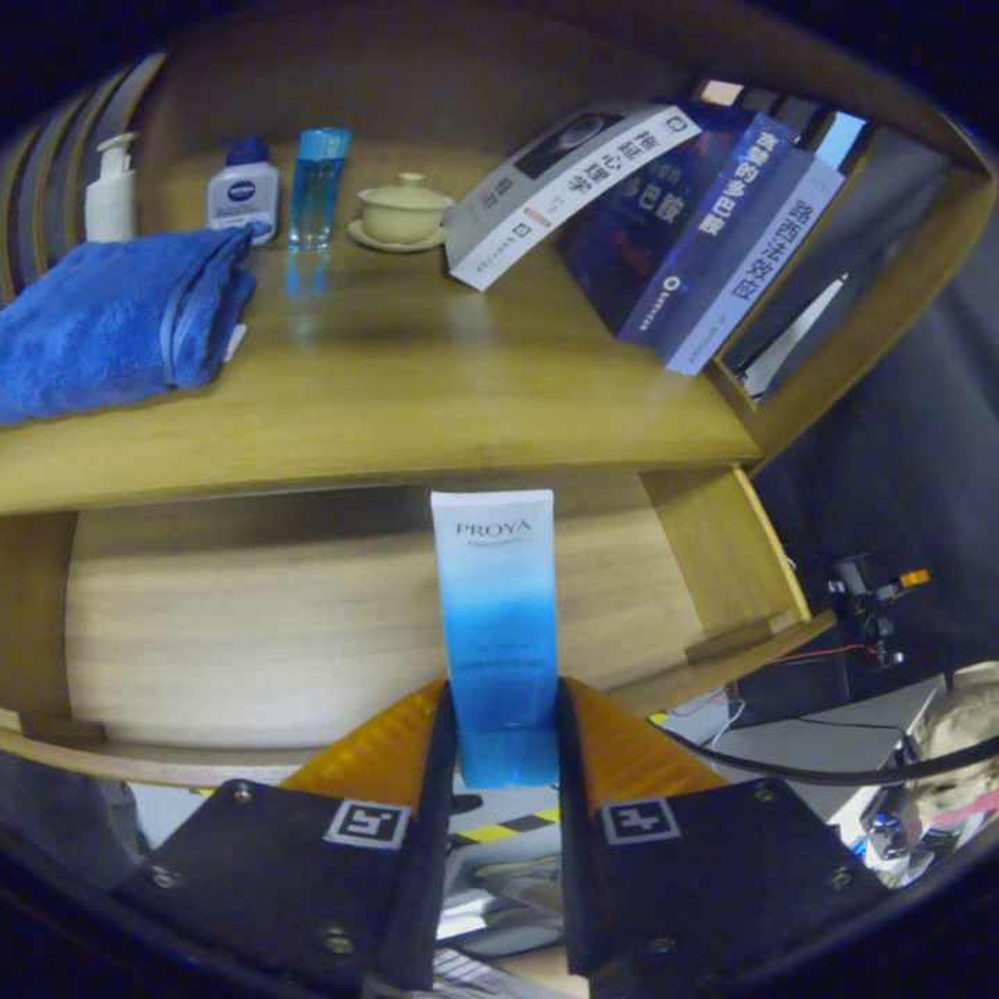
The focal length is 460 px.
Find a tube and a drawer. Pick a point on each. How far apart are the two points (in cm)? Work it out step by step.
Tube: pixel (490, 525), depth ≈ 13.4 cm
Drawer: pixel (200, 629), depth ≈ 23.2 cm
Offset across the image ≈ 20.6 cm
Depth offset = 23.2 - 13.4 = 9.8 cm
Total distance = √(offset across the image² + depth offset²) = √(20.6² + 9.8²) = 22.8 cm
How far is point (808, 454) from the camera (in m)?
0.97
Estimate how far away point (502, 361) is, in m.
0.27
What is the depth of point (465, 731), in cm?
12.8
